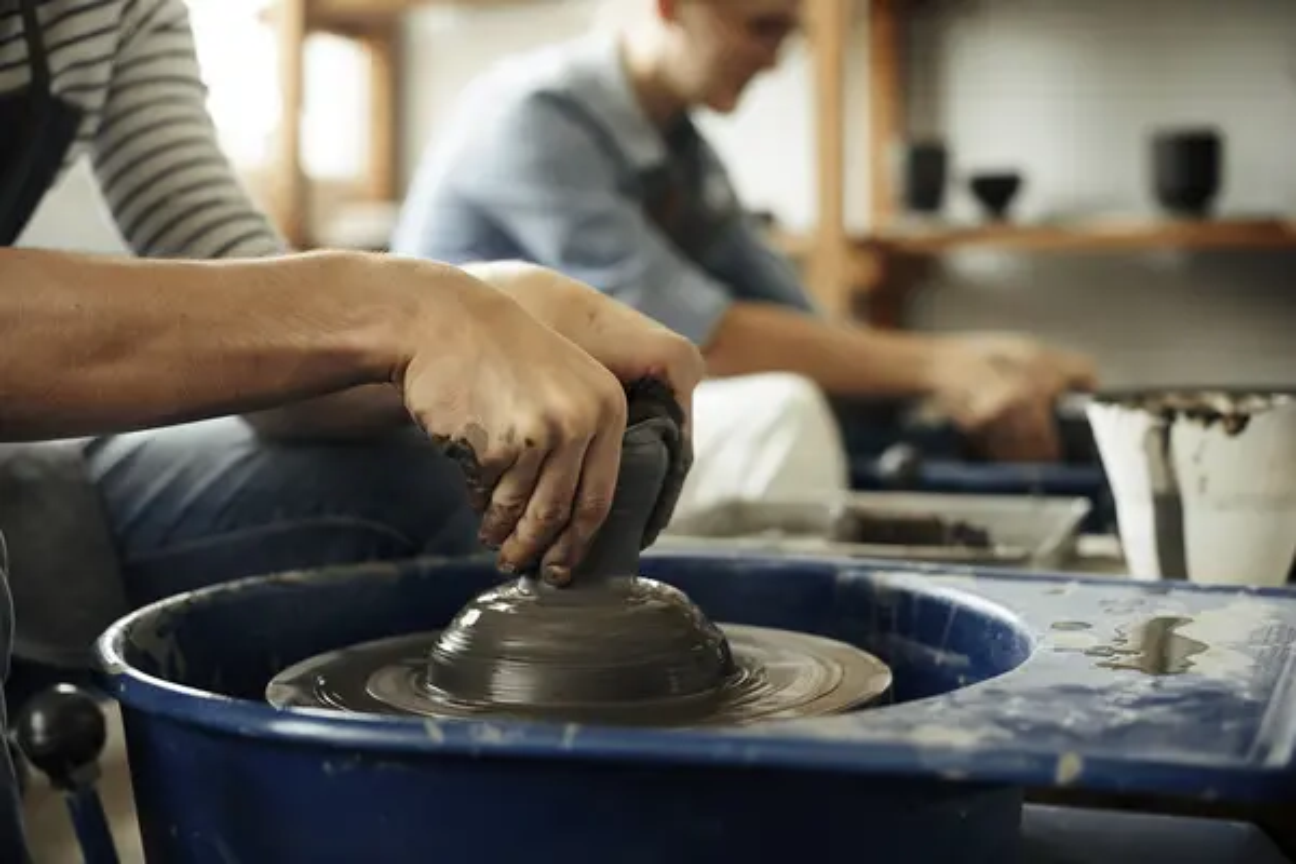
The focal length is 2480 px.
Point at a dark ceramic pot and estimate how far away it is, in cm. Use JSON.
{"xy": [1186, 169], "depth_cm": 325.9}
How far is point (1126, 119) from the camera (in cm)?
352.5
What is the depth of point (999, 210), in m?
3.37
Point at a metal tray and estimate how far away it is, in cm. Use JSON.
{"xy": [897, 519], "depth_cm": 197.3}
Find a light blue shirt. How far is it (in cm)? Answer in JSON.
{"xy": [586, 195], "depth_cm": 246.8}
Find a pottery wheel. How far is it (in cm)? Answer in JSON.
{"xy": [595, 638], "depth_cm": 138.5}
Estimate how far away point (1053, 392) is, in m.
2.56
